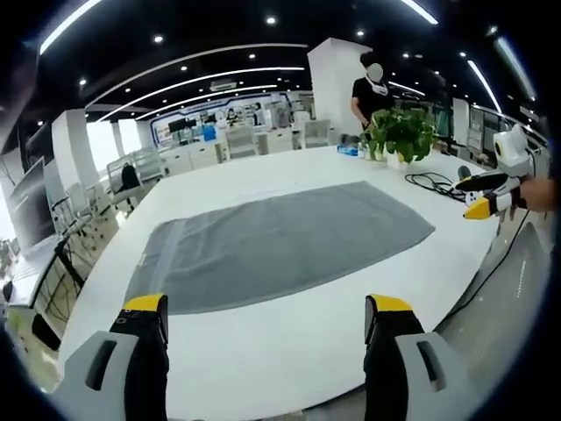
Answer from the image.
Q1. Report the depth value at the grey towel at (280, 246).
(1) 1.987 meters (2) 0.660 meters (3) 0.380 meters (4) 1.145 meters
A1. (3) 0.380 meters

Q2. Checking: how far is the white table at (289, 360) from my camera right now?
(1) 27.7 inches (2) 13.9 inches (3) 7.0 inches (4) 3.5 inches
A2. (3) 7.0 inches

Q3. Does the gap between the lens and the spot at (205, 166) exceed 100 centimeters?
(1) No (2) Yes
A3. (2) Yes

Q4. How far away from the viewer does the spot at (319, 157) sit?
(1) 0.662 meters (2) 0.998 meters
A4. (2) 0.998 meters

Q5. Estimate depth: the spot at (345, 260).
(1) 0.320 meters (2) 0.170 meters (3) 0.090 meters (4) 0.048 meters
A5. (1) 0.320 meters

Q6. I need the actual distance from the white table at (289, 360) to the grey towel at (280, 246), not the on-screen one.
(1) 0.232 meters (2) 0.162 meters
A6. (1) 0.232 meters

